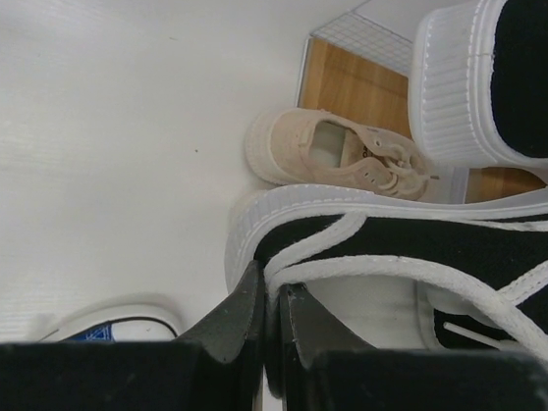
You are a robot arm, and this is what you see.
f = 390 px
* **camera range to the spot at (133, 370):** 33 millimeters
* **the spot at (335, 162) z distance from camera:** 386 millimeters
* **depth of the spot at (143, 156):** 379 millimeters
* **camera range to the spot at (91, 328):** 345 millimeters
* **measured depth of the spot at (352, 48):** 467 millimeters
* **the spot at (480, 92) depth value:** 153 millimeters
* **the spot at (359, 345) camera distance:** 72 millimeters
